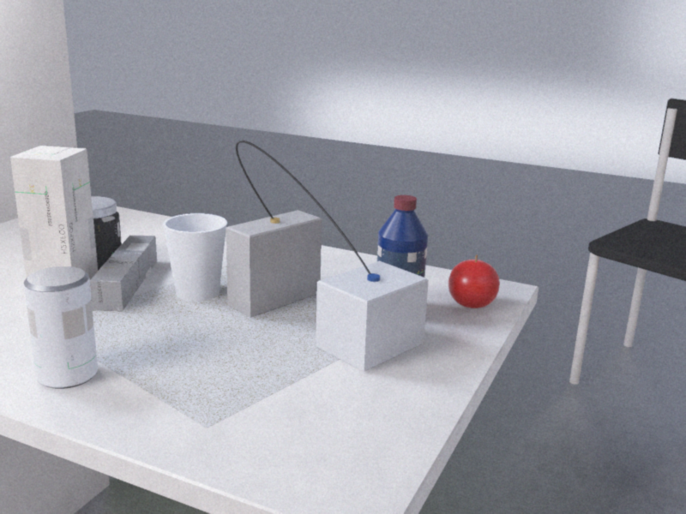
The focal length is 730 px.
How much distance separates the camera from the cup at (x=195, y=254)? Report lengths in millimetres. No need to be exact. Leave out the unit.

992

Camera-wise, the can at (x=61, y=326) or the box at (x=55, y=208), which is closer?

can

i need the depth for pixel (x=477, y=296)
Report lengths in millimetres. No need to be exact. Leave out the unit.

1001

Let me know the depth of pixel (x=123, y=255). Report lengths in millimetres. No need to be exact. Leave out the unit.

1063

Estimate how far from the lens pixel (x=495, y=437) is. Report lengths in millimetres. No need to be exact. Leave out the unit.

1982

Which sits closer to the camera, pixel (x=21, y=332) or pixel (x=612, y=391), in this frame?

pixel (x=21, y=332)

